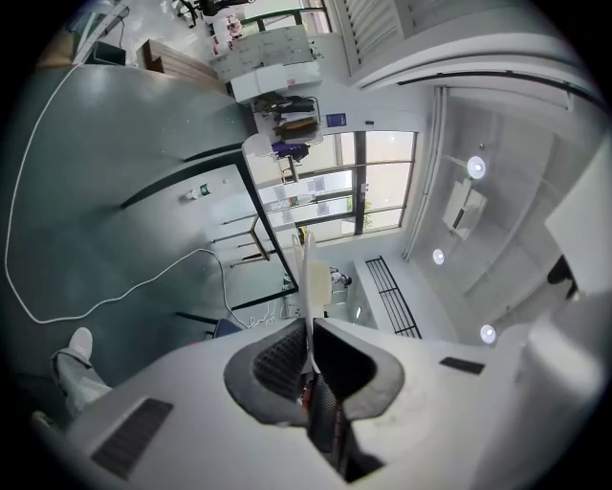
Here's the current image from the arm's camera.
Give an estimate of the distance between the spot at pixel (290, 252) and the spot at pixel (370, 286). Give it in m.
About 5.05 m
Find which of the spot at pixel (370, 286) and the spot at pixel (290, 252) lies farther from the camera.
The spot at pixel (370, 286)
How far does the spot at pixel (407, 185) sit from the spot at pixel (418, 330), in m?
About 4.97 m
